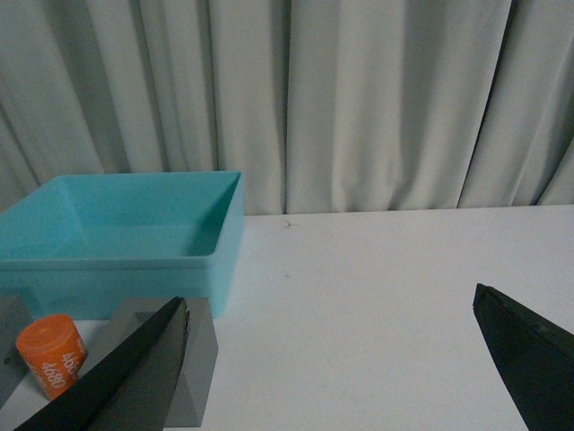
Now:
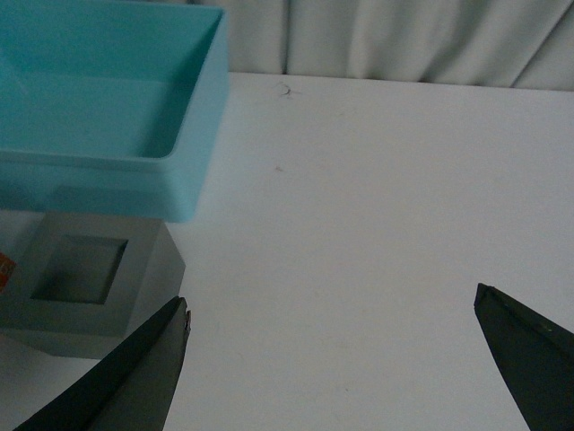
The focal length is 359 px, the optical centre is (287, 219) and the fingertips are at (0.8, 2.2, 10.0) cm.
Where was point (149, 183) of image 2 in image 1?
[194, 279]
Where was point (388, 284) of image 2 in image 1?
[387, 348]
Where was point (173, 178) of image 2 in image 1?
[212, 274]
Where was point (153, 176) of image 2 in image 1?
[198, 272]
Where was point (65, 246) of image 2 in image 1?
[135, 323]
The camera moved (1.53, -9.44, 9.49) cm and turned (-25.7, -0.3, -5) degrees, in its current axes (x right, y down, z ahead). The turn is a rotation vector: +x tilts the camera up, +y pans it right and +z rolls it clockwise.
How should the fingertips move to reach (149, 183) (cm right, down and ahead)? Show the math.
In image 1: (194, 279)
Lens distortion: small
Corrected for the turn = (194, 279) rotated by (25.7, 0.3, 5) degrees = (195, 106)
Parallax in y = 106 - 183 = -77 px
Pixels from centre = 106 - 219 = -113 px
Depth = (focal length * move down - pixels from centre * move ahead) / parallax = (359 * (-9.44) - (-113) * 9.49) / (-77) = (-3388.96 - (-1072.37)) / (-77) = -2316.59 / (-77) = 30.1 cm
Right of the camera ≈ -11.7 cm
Down from the camera ≈ -3.1 cm
Offset = (right, down, depth) - fingertips = (-11.7, -3.1, 30.1) - (0.8, 2.2, 10.0) = (-12.5, -5.3, 20.1) cm
If I closed now, would that point be between the fingertips? no
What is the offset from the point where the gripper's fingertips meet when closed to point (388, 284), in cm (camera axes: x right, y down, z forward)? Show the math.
In image 1: (387, 348)
Lens distortion: small
Corrected for the turn = (387, 348) rotated by (25.7, 0.3, 5) degrees = (379, 190)
Parallax in y = 190 - 284 = -94 px
Pixels from centre = 190 - 219 = -29 px
Depth = (focal length * move down - pixels from centre * move ahead) / parallax = (359 * (-9.44) - (-29) * 9.49) / (-94) = (-3388.96 - (-275.21)) / (-94) = -3113.75 / (-94) = 33.1 cm
Right of the camera = (x - centre x) * depth / focal length = (388 - 287) * 33.1 / 359 = 9.3 cm
Down from the camera = (y - centre y) * depth / focal length = (284 - 219) * 33.1 / 359 = 6.0 cm
Offset = (right, down, depth) - fingertips = (9.3, 6.0, 33.1) - (0.8, 2.2, 10.0) = (8.5, 3.8, 23.1) cm
If I closed now, would that point be between the fingertips? no
